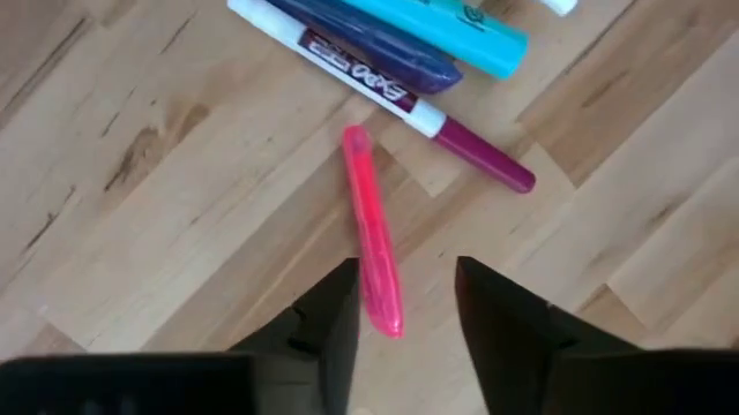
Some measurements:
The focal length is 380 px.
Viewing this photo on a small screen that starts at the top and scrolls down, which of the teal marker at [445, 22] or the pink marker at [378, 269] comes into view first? The teal marker.
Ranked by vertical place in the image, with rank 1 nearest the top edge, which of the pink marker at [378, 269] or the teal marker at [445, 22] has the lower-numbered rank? The teal marker.
